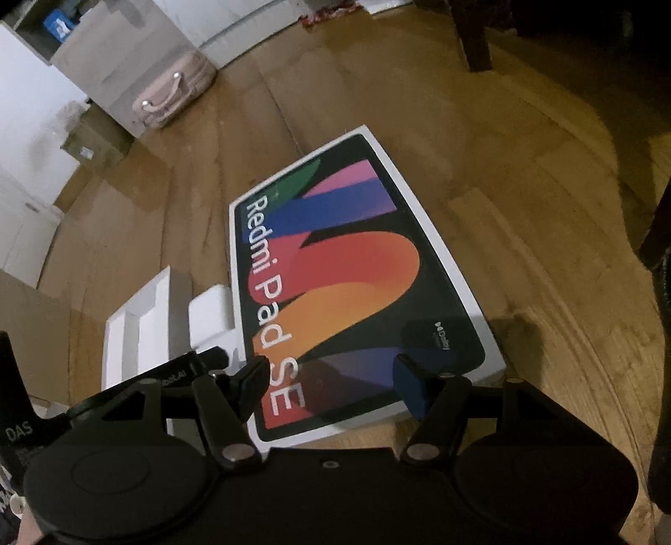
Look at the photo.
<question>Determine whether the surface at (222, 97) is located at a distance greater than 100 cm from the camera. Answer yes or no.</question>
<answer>No.</answer>
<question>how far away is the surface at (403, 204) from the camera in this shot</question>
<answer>~23.4 cm.</answer>
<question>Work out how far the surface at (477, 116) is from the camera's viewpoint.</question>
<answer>~30.5 cm.</answer>
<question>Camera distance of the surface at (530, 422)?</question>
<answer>~6.1 cm.</answer>
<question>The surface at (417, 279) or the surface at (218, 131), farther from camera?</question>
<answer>The surface at (218, 131).</answer>
